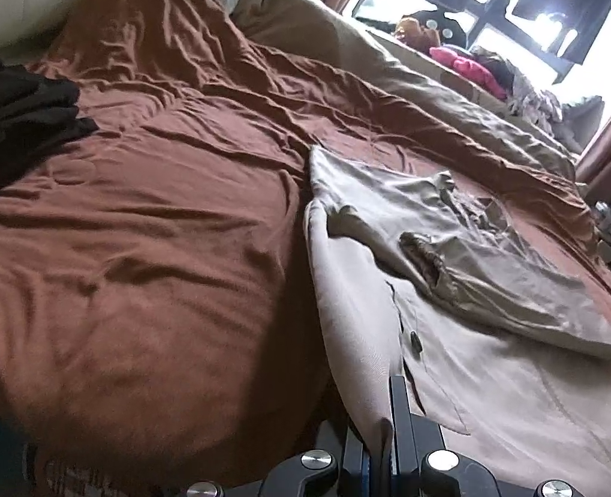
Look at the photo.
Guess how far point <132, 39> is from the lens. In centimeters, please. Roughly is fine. 63 cm
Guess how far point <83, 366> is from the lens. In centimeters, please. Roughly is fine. 20 cm
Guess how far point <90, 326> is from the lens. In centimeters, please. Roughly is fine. 22 cm
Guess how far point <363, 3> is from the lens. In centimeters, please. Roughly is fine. 188 cm
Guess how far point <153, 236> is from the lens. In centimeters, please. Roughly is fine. 32 cm
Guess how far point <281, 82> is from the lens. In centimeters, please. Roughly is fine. 84 cm
